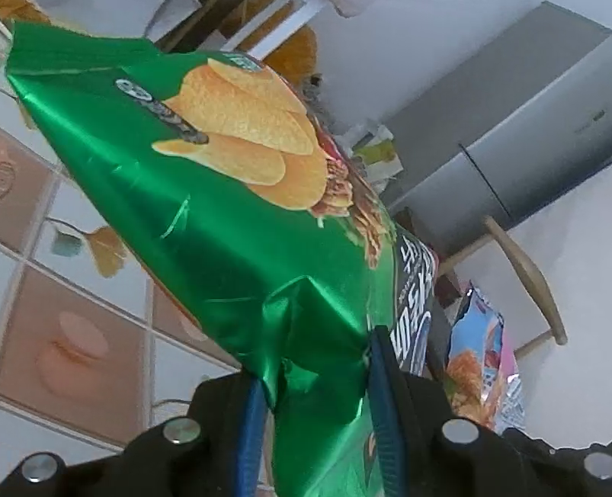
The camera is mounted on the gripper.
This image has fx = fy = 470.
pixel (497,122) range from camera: 179.1 centimeters
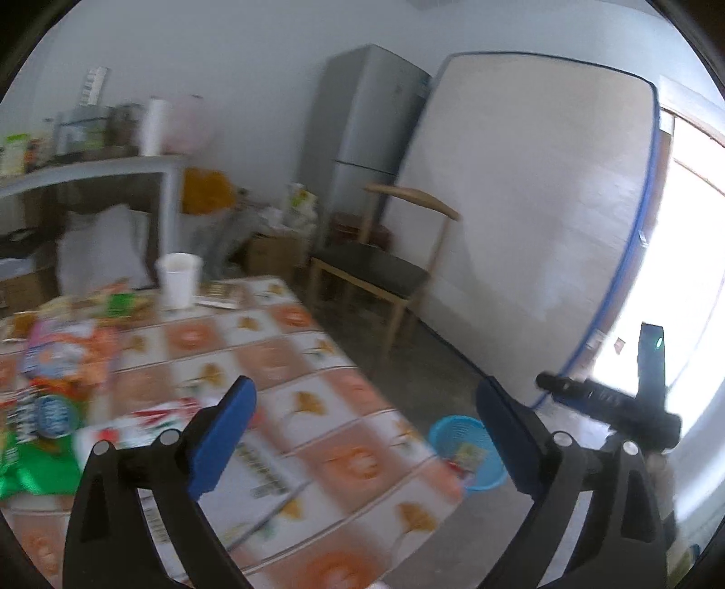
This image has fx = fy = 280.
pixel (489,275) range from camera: 125.6 centimeters
